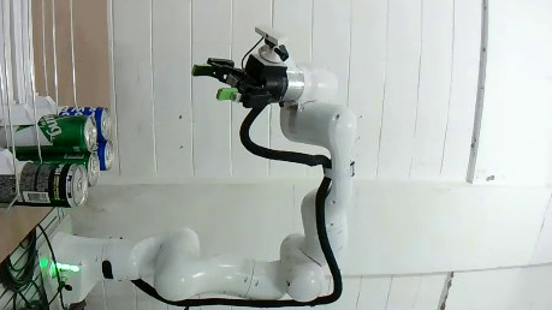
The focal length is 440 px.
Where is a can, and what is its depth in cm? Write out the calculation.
Pixel: (55, 132)
Endpoints: (54, 151), (55, 116)
Size in the image = √((55 - 54)² + (151 - 116)²) = 35 px
Real size ≈ 4.8 cm
Distance from the camera = focal length · real size / size in the image = 440 · 4.8 / 35 = 60.3 cm
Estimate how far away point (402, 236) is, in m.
2.343
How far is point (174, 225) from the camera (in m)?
2.298
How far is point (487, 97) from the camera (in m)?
2.057
